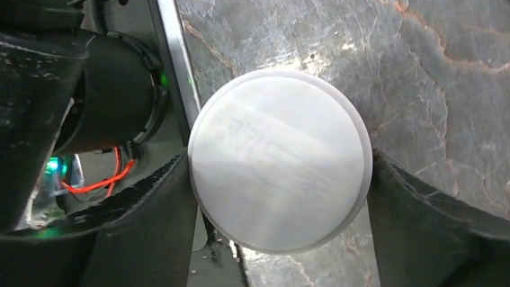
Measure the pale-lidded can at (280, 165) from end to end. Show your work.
Physical size: about 6.5 cm
Edges: (271, 69), (290, 253)
Size in pixels = sqrt((290 - 271)^2 + (253 - 69)^2) = 185 px
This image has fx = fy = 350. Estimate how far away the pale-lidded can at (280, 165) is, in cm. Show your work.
Depth = focal length * physical size / size in pixels = 350 * 6.5 / 185 = 12.3 cm
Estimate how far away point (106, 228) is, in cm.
6.9
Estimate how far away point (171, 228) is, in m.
0.099
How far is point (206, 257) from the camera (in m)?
0.207
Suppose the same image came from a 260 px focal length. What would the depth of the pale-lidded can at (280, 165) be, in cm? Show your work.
Depth = focal length * physical size / size in pixels = 260 * 6.5 / 185 = 9.1 cm
